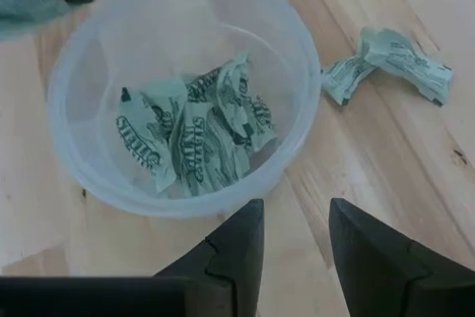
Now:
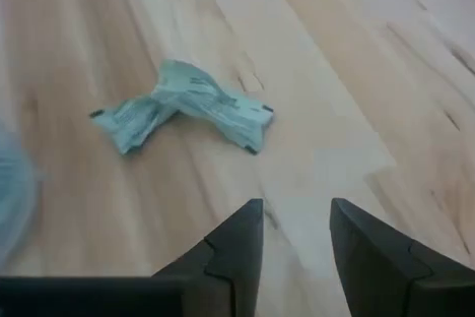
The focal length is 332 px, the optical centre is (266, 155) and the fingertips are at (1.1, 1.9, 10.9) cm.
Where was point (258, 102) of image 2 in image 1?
[438, 62]
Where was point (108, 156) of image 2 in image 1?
[323, 105]
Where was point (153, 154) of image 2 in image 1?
[358, 104]
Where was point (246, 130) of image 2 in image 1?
[438, 86]
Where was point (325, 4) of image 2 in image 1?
out of view
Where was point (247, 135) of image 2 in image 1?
[437, 90]
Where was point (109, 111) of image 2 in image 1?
[326, 70]
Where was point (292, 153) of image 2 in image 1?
[472, 105]
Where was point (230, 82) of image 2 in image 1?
[411, 45]
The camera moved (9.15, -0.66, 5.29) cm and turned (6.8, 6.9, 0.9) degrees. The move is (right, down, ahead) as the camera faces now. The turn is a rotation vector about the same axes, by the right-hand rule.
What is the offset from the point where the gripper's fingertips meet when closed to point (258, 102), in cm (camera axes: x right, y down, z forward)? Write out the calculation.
In image 1: (438, 62)
Lens distortion: small
With the camera's turn undone = (438, 62) rotated by (-6.8, -6.9, -0.9) degrees = (385, 105)
Parallax in x = 385 − 258 = 127 px
Pixels from centre = 385 − 266 = 119 px
Depth = (focal length × move right − pixels from centre × move ahead) ÷ parallax = (332 × 9.15 − 119 × 5.29) ÷ 127 = (3037.8 − 629.51) ÷ 127 = 2408.29 ÷ 127 = 19.0 cm
Right of the camera = (x − centre x) × depth ÷ focal length = (258 − 266) × 19.0 ÷ 332 = -0.5 cm
Down from the camera = (y − centre y) × depth ÷ focal length = (102 − 155) × 19.0 ÷ 332 = -3.0 cm
Offset = (right, down, depth) − fingertips = (-0.5, -3.0, 19.0) − (1.1, 1.9, 10.9) = (-1.6, -4.9, 8.1) cm
Is that point where the fingertips would close? no
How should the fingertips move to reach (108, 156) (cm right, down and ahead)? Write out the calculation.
In image 1: (323, 105)
Lens distortion: small
With the camera's turn undone = (323, 105) rotated by (-6.8, -6.9, -0.9) degrees = (282, 145)
Parallax in x = 282 − 108 = 174 px
Pixels from centre = 282 − 266 = 16 px
Depth = (focal length × move right − pixels from centre × move ahead) ÷ parallax = (332 × 9.15 − 16 × 5.29) ÷ 174 = (3037.8 − 84.64) ÷ 174 = 2953.16 ÷ 174 = 17.0 cm
Right of the camera = (x − centre x) × depth ÷ focal length = (108 − 266) × 17.0 ÷ 332 = -8.1 cm
Down from the camera = (y − centre y) × depth ÷ focal length = (156 − 155) × 17.0 ÷ 332 = 0.1 cm
Offset = (right, down, depth) − fingertips = (-8.1, 0.1, 17.0) − (1.1, 1.9, 10.9) = (-9.2, -1.8, 6.1) cm
Is that point where the fingertips would close? no
